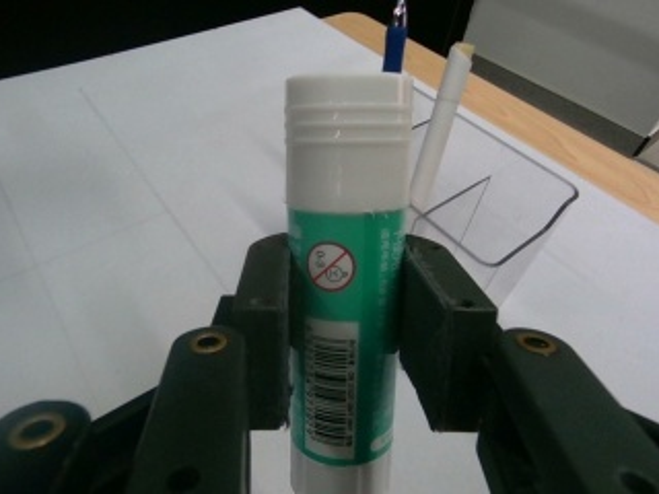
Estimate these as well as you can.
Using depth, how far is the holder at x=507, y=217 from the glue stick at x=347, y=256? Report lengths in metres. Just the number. 0.189
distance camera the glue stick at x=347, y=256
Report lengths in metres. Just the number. 0.087
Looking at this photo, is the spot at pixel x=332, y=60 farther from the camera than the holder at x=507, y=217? Yes
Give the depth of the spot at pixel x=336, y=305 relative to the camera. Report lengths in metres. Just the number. 0.089
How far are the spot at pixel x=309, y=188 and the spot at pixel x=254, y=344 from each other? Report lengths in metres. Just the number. 0.031
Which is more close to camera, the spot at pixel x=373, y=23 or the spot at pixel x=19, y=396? spot at pixel x=19, y=396
